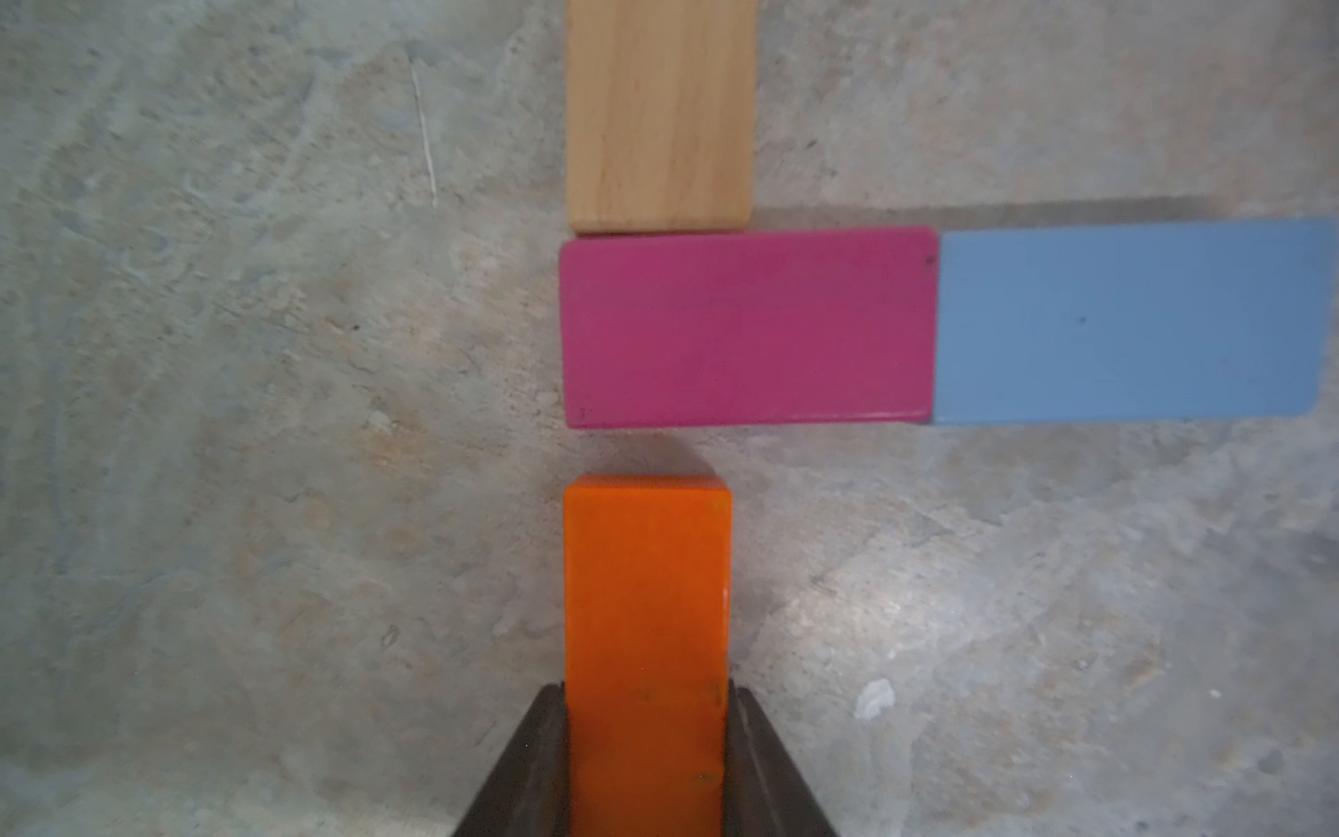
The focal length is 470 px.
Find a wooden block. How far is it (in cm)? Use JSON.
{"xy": [662, 59], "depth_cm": 7.6}
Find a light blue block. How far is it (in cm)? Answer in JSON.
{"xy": [1141, 321], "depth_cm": 7.8}
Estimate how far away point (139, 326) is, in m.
0.09
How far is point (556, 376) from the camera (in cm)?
8.6
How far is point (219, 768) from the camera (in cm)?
9.7
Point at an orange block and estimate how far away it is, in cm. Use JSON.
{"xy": [676, 722], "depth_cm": 8.1}
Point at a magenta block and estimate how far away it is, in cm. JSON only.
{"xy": [755, 326], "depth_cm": 8.0}
